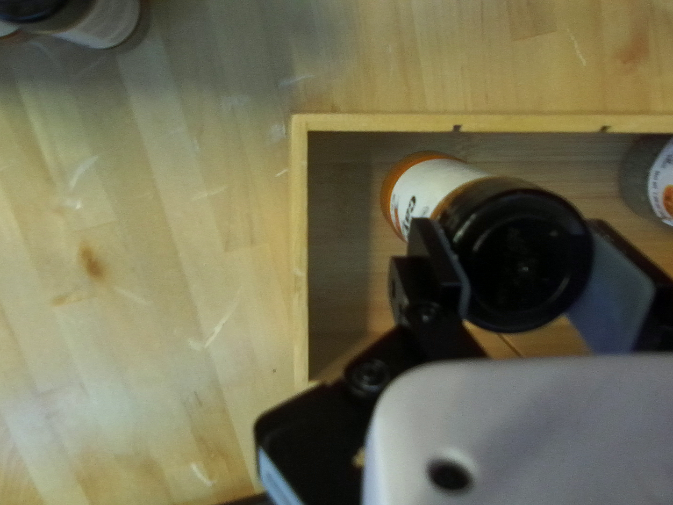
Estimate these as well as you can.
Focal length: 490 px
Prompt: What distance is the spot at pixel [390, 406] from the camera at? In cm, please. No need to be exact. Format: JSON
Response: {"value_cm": 9}

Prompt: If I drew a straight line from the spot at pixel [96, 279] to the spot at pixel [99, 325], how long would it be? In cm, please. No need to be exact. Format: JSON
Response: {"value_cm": 3}

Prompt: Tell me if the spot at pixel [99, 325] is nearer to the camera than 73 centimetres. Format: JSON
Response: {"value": true}

